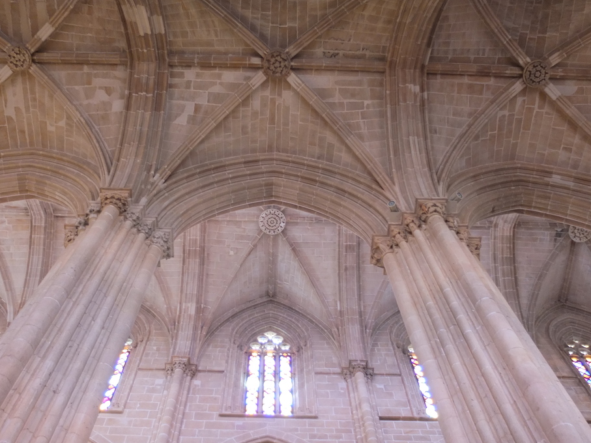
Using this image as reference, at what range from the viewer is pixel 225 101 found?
39.2ft

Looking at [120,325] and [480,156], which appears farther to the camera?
[480,156]

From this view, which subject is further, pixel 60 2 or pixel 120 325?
pixel 60 2

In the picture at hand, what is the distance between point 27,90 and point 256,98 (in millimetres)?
4945

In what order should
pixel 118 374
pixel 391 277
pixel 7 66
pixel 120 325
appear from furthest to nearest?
pixel 118 374
pixel 7 66
pixel 391 277
pixel 120 325

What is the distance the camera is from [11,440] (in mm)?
5265

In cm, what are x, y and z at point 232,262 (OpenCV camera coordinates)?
(-178, 114, 1521)

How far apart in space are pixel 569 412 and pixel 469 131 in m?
7.42

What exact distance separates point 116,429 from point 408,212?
24.9 ft

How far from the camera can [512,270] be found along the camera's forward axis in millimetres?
15243

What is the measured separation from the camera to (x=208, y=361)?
13.7 m

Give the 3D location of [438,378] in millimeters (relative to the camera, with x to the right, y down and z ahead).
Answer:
(1791, 1973, 6944)

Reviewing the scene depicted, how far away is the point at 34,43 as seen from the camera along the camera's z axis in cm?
1111

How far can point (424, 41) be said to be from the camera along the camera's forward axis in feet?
38.5

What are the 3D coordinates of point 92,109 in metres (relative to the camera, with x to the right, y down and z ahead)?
(-4.39, -2.43, 11.49)

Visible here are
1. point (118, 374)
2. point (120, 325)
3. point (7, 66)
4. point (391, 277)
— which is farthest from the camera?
point (118, 374)

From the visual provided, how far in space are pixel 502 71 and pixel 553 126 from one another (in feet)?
5.35

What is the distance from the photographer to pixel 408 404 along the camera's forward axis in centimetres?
1264

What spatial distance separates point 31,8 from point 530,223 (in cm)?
1348

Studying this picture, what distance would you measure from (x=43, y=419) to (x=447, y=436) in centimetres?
452

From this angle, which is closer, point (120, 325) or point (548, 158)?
point (120, 325)

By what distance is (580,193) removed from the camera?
1160 cm

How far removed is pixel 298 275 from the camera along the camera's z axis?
15439mm
